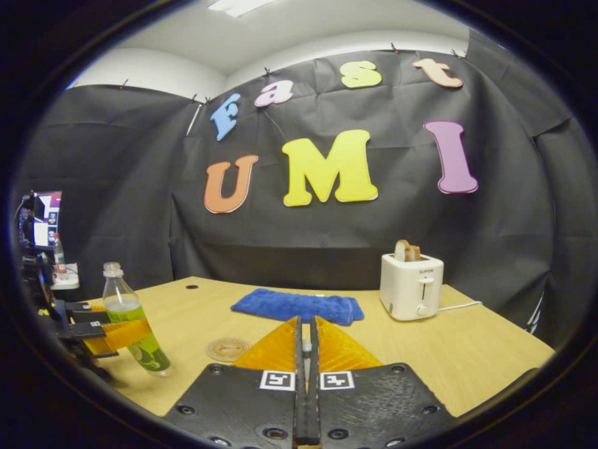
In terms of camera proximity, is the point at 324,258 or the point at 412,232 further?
the point at 324,258

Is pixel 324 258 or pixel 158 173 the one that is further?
pixel 158 173

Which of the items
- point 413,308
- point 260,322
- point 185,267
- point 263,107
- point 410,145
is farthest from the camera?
point 185,267

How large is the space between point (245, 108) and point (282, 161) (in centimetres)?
49.3

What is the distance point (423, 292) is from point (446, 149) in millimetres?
519

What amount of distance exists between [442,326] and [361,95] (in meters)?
0.95

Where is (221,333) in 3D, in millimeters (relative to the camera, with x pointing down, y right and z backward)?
(285, -186, -394)

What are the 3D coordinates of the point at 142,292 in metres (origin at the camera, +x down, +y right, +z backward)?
(0.300, -0.666, -0.629)

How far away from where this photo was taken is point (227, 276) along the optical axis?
90.3cm

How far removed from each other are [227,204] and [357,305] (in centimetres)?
72.0

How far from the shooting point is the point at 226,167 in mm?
929

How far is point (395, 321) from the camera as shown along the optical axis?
41.9 cm

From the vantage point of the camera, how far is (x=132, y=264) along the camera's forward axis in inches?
30.12

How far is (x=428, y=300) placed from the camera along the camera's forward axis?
1.248ft

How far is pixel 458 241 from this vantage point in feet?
1.76

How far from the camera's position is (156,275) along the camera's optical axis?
88.2 centimetres

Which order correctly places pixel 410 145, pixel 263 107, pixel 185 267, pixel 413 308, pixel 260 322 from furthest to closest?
pixel 185 267 > pixel 263 107 > pixel 410 145 > pixel 260 322 > pixel 413 308

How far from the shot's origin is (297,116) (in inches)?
31.10

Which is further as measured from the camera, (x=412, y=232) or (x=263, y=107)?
(x=263, y=107)

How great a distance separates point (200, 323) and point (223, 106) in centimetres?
127.9

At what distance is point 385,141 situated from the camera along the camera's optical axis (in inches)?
24.70

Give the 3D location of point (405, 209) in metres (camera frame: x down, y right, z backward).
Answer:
(-0.064, 0.344, -0.601)

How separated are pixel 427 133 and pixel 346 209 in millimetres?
439
